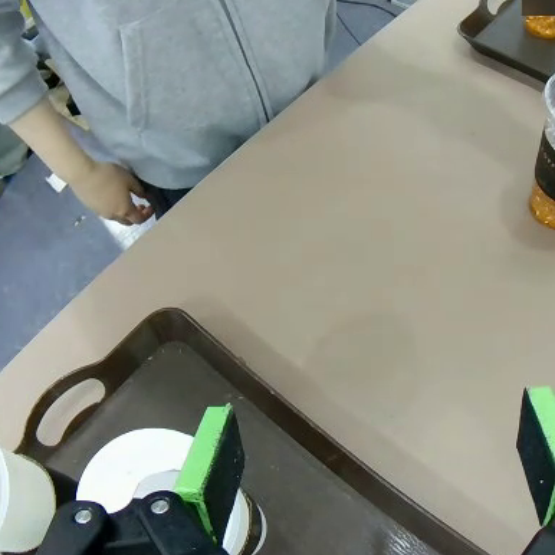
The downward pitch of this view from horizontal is 60°.
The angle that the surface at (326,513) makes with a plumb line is 89°.
